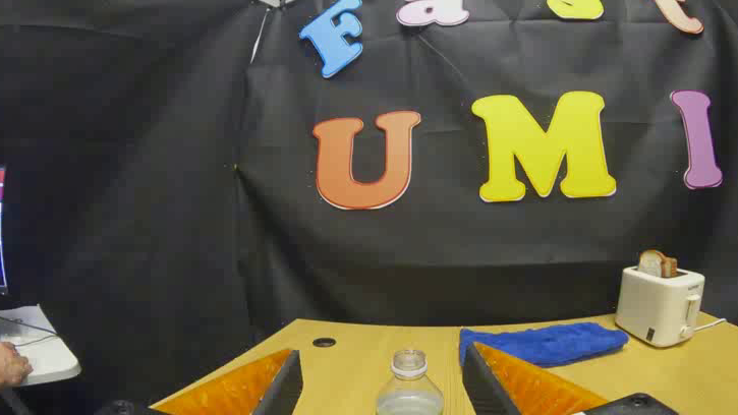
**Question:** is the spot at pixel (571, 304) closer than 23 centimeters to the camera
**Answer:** no

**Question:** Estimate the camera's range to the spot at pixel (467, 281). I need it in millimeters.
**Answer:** The spot at pixel (467, 281) is at a depth of 637 millimeters.

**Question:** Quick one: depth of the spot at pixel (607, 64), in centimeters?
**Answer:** The range from the camera to the spot at pixel (607, 64) is 57.0 centimeters.

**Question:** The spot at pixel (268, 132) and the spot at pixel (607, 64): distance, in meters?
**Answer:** The Euclidean distance from the spot at pixel (268, 132) to the spot at pixel (607, 64) measures 0.896 meters.

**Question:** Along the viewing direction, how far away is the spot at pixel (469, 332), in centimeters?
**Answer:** The z-distance from the camera to the spot at pixel (469, 332) is 55.8 centimeters.

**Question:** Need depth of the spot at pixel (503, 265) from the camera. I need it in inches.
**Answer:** In this image, the depth of the spot at pixel (503, 265) is roughly 24.1 inches.

